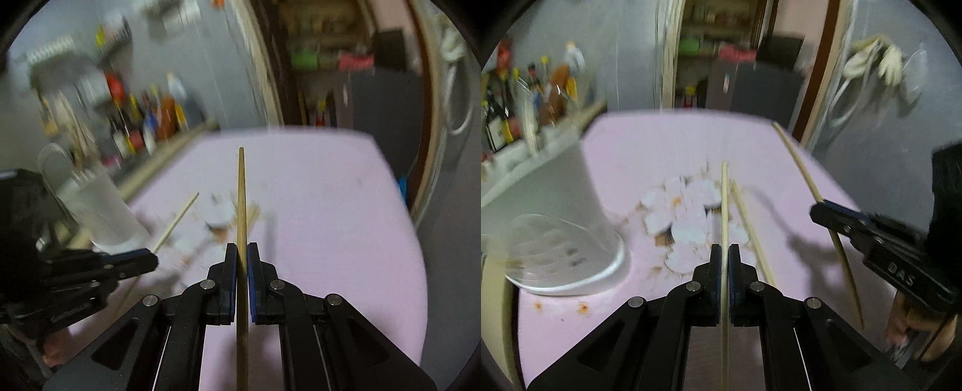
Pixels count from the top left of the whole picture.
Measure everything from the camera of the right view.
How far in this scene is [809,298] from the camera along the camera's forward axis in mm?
67

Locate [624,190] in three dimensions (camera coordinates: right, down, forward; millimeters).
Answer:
(-126, -16, 213)

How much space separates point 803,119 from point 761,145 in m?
0.708

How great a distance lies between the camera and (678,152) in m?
0.281

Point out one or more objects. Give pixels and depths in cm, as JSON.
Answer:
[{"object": "pale chopstick", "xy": [724, 210], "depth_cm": 15.3}, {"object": "loose chopstick", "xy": [751, 231], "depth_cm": 20.1}, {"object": "pink table", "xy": [662, 150], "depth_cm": 28.0}, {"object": "white holder", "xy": [571, 228], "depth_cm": 8.2}]

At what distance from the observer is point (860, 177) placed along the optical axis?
2.268 feet

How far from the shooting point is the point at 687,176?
0.804 ft

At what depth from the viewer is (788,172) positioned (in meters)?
0.290

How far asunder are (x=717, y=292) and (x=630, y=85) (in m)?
0.677

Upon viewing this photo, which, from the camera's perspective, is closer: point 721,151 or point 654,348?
point 654,348

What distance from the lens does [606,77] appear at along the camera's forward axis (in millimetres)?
425

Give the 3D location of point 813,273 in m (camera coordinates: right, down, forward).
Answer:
(0.099, 0.076, 0.172)

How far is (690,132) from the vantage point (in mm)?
329

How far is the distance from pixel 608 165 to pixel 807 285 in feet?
1.009

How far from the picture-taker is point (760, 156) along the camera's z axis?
31.0cm

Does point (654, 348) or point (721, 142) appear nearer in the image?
point (654, 348)

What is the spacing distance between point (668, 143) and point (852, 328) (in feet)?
1.071
